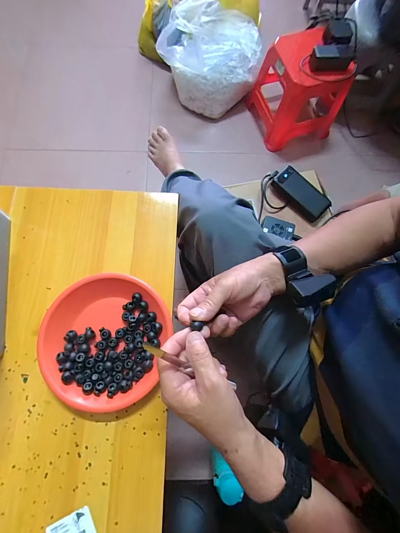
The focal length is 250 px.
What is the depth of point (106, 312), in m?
0.379
